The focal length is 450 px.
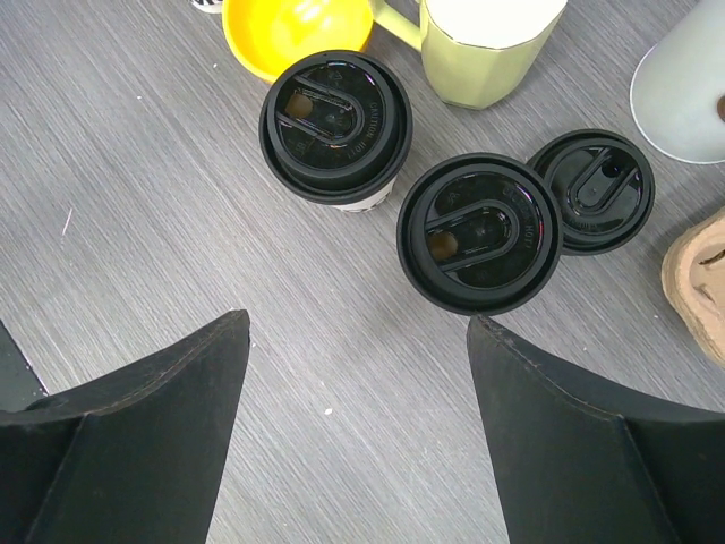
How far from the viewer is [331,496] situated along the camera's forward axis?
1.145ft

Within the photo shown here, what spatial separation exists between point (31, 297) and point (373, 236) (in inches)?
12.03

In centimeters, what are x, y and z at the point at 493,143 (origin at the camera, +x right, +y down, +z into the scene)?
(10.2, -10.2, 35.1)

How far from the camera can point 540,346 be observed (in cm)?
33.9

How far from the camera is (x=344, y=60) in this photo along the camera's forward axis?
0.24m

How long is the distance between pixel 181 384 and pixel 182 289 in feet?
0.98

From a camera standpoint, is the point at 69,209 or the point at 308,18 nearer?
the point at 308,18

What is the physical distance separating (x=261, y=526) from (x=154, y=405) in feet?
1.07

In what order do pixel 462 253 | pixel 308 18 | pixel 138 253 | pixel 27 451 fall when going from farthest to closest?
pixel 138 253
pixel 308 18
pixel 462 253
pixel 27 451

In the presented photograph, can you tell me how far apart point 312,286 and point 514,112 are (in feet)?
0.70

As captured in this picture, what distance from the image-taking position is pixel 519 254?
0.742 feet

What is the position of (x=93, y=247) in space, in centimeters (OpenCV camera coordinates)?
(-23.5, -2.1, 38.2)

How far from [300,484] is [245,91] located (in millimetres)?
328

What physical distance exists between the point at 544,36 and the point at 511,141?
0.330ft

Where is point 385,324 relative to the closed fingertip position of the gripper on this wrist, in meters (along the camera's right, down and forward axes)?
(0.020, 0.024, 0.203)

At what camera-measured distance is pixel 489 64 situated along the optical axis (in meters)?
0.26

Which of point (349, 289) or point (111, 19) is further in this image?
point (111, 19)

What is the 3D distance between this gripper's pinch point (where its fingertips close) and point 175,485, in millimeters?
73

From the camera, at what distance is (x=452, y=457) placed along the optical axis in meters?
0.34

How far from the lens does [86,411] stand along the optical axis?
0.07 meters

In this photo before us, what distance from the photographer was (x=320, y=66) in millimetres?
242

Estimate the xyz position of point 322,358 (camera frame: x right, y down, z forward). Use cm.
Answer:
(-3.4, 7.0, 35.6)

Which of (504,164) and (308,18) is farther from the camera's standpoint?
(308,18)

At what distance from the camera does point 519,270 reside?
0.23 m

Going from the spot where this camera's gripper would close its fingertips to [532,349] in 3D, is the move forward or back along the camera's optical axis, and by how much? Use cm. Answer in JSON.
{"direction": "back", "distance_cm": 4.1}

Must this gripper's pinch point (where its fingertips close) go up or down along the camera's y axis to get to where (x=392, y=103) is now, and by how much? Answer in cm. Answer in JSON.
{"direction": "up", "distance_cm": 10.8}

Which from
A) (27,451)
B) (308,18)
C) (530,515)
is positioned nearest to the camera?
(27,451)
